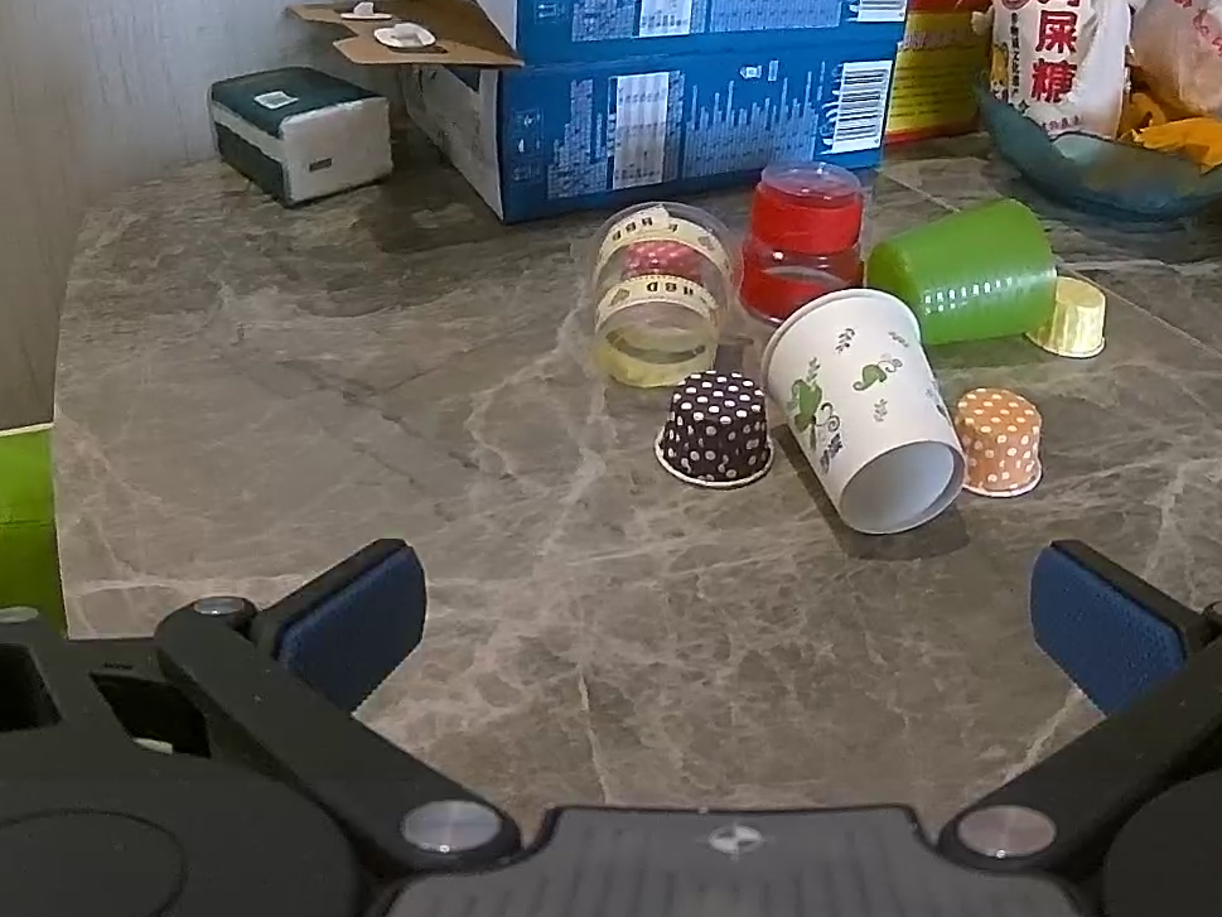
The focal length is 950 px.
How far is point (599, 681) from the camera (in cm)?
29.0
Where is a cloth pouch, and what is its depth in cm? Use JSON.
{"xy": [1061, 27], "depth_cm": 60.9}
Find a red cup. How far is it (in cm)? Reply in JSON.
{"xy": [802, 241], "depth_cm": 47.5}
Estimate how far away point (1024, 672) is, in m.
0.303
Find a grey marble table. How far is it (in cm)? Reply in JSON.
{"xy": [347, 399], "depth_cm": 40.9}
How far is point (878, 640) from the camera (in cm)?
31.4
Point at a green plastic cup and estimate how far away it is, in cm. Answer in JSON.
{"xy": [962, 273], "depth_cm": 45.8}
